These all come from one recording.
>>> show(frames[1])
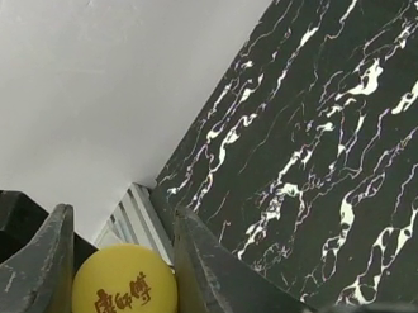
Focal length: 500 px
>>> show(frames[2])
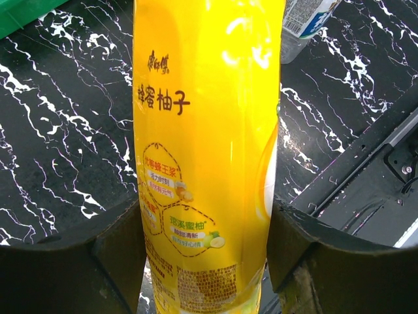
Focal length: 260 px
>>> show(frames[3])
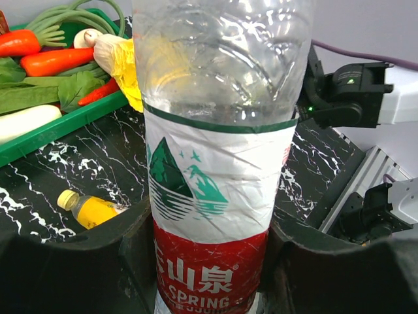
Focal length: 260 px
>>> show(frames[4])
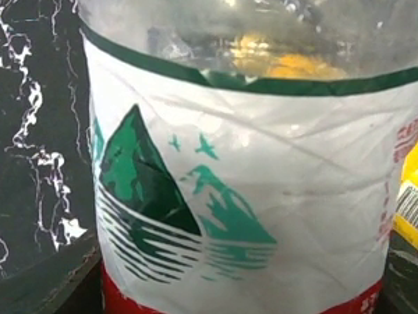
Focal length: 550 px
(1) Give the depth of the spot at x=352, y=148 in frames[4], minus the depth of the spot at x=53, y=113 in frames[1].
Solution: -65 cm
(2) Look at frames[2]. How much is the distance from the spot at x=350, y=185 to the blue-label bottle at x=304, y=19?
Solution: Approximately 26 cm
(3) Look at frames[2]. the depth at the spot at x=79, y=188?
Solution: Approximately 35 cm
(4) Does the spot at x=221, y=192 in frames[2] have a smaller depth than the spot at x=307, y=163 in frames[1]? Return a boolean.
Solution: True
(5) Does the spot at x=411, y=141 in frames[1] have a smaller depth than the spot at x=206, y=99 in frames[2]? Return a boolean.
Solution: False
